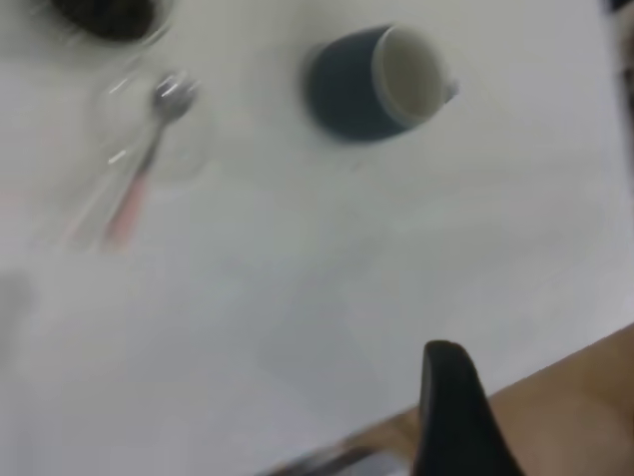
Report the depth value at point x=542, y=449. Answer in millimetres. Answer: 1842 millimetres
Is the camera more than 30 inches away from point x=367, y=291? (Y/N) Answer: N
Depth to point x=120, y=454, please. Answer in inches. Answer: 16.7 inches
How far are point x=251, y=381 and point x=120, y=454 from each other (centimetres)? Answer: 10.9 centimetres
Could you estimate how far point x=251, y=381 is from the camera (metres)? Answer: 0.487 metres
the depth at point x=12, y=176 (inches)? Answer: 15.2 inches
